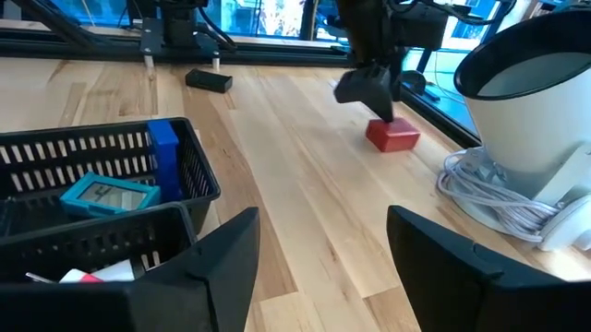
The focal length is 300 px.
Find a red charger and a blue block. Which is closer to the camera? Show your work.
Red charger: pixel (392, 136), depth ≈ 37.9 cm
Blue block: pixel (164, 139), depth ≈ 22.5 cm
Compare the depths: 22.5 < 37.9
Answer: blue block
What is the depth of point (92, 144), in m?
0.242
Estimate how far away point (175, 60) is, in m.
0.493
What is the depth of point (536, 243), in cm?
27.9
